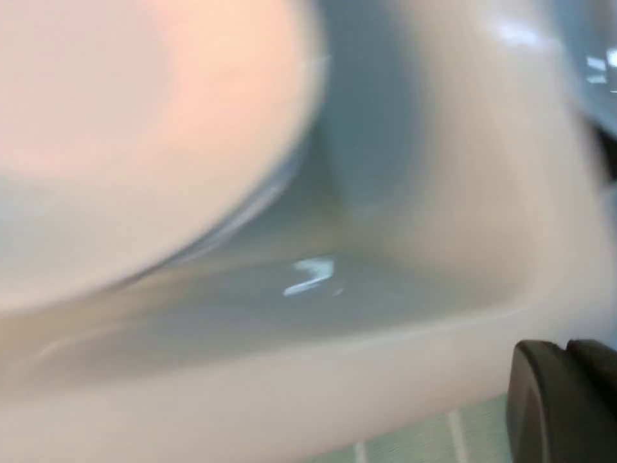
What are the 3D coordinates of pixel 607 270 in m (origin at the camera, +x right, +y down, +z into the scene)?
(0.075, 0.010, 0.144)

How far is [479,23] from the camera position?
14.5 cm

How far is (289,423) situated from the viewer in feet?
0.419

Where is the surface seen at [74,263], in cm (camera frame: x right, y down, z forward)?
(-5.0, 0.7, 12.8)

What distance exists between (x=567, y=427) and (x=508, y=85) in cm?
9.0

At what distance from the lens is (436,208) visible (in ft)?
0.601

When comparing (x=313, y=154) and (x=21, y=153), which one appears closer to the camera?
(x=21, y=153)

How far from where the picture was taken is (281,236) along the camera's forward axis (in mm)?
276

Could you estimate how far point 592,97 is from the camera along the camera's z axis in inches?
10.99

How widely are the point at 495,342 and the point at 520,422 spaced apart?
0.032 m

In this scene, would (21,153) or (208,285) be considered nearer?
(21,153)

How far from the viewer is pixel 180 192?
13.2 cm

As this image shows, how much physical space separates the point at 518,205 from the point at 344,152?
0.128 metres

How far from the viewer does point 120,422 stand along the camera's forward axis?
4.86 inches

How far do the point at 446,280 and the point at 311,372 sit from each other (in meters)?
0.058

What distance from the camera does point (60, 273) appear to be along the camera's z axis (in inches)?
5.01

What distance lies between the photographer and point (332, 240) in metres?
0.278

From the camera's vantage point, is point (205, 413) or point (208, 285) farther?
point (208, 285)

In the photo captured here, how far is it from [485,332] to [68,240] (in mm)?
98

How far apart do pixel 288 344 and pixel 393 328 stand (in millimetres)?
25

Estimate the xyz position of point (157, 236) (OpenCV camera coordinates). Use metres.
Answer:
(-0.033, 0.001, 0.128)
